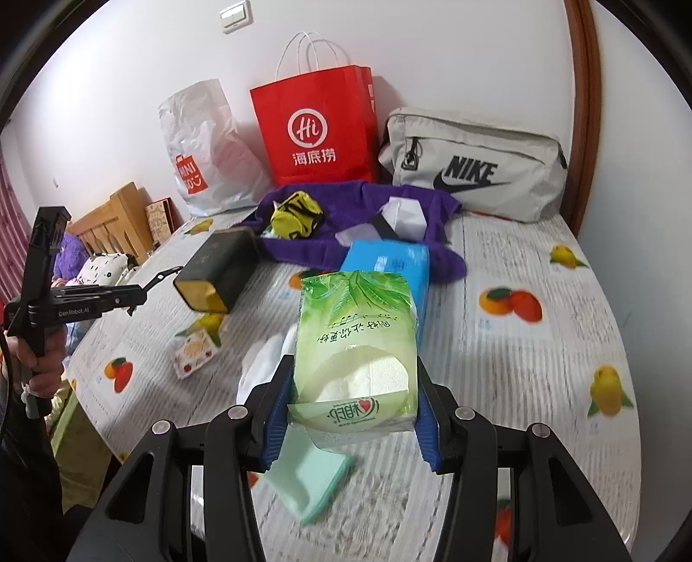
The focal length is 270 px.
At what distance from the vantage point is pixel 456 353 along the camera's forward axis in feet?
0.806

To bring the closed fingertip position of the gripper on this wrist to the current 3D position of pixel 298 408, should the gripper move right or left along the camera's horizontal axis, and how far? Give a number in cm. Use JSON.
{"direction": "left", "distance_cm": 2.1}

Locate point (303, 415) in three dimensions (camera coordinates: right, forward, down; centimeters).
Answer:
(-1.7, 8.8, 4.4)

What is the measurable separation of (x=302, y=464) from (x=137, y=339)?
0.332m

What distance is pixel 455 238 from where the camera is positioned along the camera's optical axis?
1.253 ft

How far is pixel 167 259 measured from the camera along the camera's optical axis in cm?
47.7

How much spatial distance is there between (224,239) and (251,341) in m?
0.162

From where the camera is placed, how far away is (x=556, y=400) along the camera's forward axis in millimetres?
184

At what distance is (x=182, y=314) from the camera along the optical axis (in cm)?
34.5

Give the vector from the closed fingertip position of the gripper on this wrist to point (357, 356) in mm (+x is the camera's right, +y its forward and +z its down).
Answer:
(1, -28, -12)

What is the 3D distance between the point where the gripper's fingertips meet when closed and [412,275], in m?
0.144

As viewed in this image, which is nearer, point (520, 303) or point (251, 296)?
point (520, 303)

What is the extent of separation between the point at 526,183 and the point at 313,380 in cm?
47.4

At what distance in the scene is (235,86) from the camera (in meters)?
0.486

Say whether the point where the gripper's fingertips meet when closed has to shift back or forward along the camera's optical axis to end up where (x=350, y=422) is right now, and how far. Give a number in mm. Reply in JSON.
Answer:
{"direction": "back", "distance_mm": 39}

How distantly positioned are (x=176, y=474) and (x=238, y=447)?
0.022 meters

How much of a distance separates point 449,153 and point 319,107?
0.258 m

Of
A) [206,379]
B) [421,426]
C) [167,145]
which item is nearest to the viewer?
[421,426]

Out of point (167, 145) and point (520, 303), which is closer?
point (520, 303)

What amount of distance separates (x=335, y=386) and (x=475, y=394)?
176 millimetres

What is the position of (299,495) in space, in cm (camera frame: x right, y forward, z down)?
(-4.1, 16.4, 16.0)

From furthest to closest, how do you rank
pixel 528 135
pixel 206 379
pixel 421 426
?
1. pixel 528 135
2. pixel 206 379
3. pixel 421 426

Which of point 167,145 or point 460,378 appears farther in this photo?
point 167,145

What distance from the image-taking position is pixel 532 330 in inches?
9.69

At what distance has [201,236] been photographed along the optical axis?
0.517 metres

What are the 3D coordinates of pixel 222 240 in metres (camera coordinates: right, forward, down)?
(-0.188, 0.351, -0.078)

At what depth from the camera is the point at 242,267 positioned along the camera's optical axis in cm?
35.3
